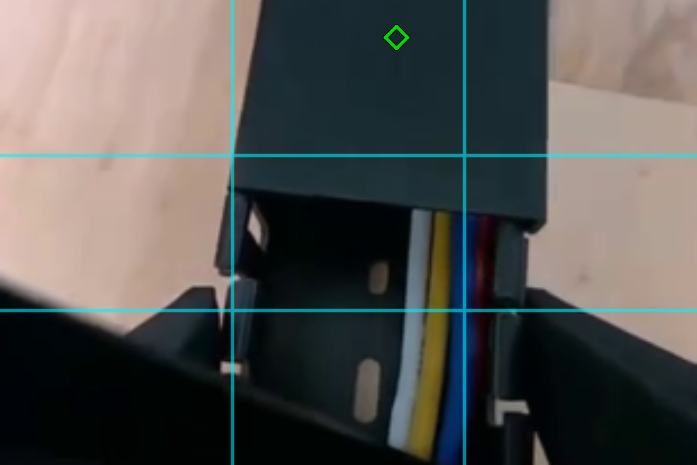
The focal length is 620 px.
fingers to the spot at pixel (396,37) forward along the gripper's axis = 1cm
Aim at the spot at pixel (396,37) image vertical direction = up
